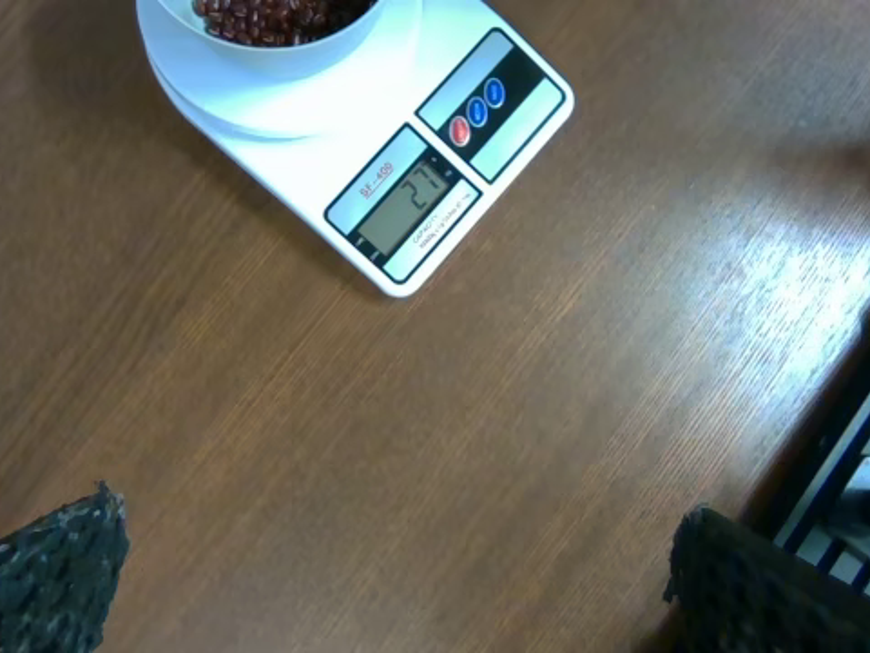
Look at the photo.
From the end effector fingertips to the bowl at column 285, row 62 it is 0.23 m.
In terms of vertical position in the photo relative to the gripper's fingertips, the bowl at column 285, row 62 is further up.
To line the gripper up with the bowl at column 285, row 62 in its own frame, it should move 0.06 m left and 0.06 m up.
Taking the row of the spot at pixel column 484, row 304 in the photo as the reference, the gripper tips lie below it.
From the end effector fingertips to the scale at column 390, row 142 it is 0.25 m.
